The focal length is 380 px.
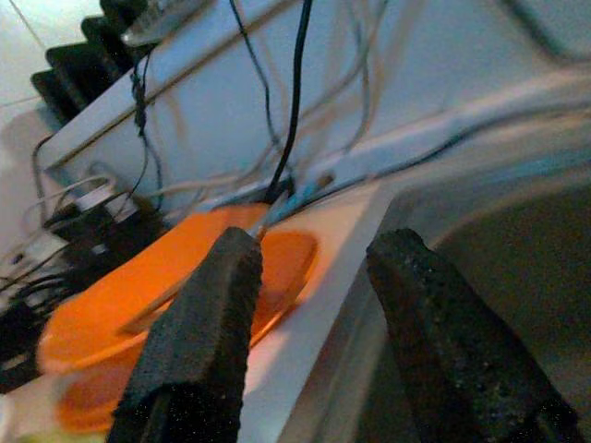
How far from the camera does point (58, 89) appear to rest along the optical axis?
67.5 centimetres

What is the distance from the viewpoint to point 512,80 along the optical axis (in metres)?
0.311

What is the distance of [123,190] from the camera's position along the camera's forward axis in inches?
23.73

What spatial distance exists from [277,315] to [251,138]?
0.262m

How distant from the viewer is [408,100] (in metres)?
0.357

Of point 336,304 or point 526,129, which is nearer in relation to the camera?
point 336,304

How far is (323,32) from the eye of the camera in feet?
1.151

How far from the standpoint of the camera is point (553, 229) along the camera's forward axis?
0.257m

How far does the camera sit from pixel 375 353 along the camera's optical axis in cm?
21.1

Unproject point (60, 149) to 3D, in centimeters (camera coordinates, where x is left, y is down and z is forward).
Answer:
(42.0, -12.3, 66.1)

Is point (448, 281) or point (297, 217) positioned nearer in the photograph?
point (448, 281)

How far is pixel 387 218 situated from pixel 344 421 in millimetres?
182

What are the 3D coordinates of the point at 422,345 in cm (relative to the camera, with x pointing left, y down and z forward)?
(-2.4, 2.4, 7.0)

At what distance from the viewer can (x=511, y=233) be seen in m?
0.265

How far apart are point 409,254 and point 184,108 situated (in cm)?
46.7

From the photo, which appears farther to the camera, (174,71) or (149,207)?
(149,207)

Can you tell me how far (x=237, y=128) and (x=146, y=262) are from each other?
0.199m
